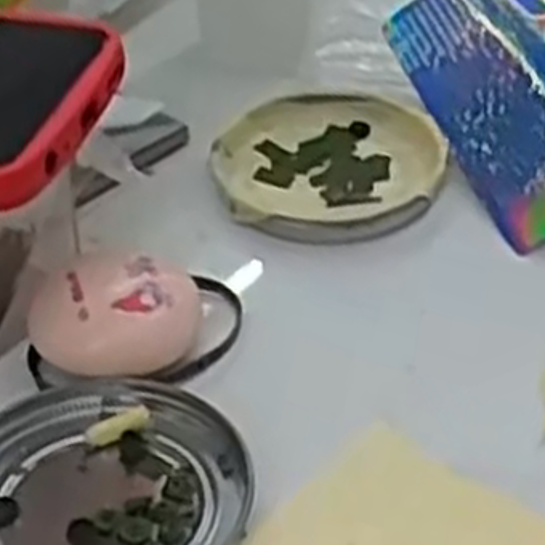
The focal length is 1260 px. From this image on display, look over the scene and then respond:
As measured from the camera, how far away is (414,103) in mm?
464

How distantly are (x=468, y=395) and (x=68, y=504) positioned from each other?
0.118 meters

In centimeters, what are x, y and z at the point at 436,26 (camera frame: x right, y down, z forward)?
(6.2, -9.2, 47.3)

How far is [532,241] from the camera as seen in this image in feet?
1.346

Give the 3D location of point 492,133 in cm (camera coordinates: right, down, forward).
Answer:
(7.6, -4.8, 43.3)

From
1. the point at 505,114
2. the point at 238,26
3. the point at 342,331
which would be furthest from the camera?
the point at 238,26

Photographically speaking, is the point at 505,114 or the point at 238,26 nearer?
the point at 505,114

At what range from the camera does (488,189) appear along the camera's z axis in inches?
16.82

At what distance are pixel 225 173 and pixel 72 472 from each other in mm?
142

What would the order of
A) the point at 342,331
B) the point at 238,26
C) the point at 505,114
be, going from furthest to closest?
the point at 238,26 > the point at 505,114 > the point at 342,331

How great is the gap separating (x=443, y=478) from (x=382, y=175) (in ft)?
0.477

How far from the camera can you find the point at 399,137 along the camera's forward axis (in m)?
0.458

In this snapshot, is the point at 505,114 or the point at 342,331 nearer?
the point at 342,331

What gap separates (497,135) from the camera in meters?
0.432

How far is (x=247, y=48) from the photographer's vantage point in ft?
1.660

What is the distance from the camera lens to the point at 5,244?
0.369 m

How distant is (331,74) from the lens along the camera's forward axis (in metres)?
0.503

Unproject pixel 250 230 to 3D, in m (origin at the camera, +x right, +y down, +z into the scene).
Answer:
(-0.007, -0.014, 0.421)

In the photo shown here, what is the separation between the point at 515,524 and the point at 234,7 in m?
0.257

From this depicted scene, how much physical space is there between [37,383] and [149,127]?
0.127 meters

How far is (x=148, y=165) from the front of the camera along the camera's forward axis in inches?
18.03

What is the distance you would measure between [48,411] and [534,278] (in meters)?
0.157
